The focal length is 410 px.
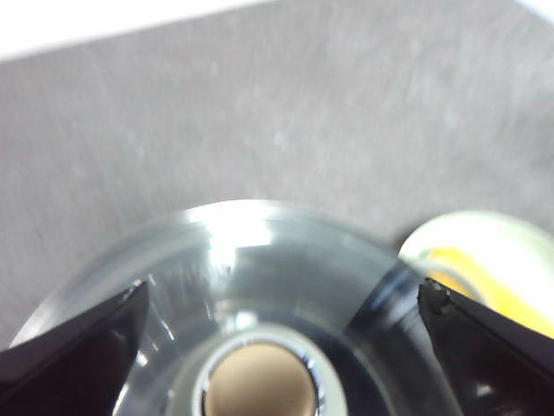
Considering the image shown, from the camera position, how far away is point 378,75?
581mm

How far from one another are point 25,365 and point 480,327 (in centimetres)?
10.1

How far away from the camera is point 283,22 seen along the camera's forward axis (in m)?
0.646

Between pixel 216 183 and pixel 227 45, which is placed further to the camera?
pixel 227 45

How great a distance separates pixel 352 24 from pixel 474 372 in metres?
0.650

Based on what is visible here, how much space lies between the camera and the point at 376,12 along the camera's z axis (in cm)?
68.5

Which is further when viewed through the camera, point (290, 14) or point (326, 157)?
point (290, 14)

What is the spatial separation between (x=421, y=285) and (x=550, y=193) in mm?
428

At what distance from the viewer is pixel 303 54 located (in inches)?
23.53

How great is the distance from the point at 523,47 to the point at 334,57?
1.047 ft

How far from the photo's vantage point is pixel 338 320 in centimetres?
26.9

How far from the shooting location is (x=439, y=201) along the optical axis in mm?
451

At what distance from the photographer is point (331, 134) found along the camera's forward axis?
50.2 centimetres

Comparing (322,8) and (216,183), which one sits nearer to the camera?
(216,183)

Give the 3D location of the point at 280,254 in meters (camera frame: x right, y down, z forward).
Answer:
(0.002, 0.030, 0.257)

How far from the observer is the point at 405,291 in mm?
242

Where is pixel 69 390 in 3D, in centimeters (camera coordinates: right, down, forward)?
(-4.6, 4.0, 9.2)

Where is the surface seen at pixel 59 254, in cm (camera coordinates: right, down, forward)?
(-19.9, 4.3, 38.1)

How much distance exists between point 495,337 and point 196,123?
44.9 cm

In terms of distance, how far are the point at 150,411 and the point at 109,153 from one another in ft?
0.993

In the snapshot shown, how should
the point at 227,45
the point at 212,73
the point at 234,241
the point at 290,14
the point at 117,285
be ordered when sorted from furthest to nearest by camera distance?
1. the point at 290,14
2. the point at 227,45
3. the point at 212,73
4. the point at 234,241
5. the point at 117,285

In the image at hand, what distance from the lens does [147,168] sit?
0.449 metres

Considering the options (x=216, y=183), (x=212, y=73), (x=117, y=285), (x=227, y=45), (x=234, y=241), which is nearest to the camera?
(x=117, y=285)
